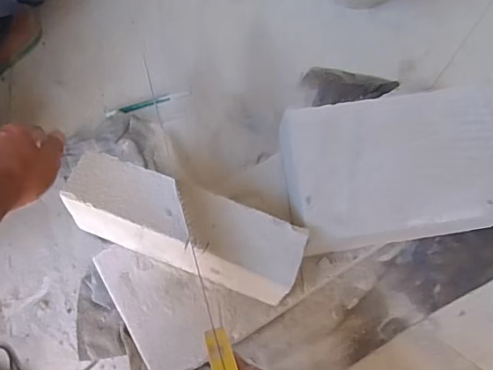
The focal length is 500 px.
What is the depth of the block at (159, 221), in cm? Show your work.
Edge pixels: (66, 180), (299, 271)
True size parallel to the image plane ≈ 30.8 cm
Size in the image = √((299 − 66)² + (271 − 180)²) = 250 px
Distance from the camera = focal length × true size / size in the image = 500 × 30.8 / 250 = 61.6 cm
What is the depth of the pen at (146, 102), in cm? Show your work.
Edge pixels: (105, 115), (188, 92)
True size parallel to the image plane ≈ 15.3 cm
Size in the image = √((188 − 105)² + (115 − 92)²) = 86 px
Distance from the camera = focal length × true size / size in the image = 500 × 15.3 / 86 = 89.0 cm
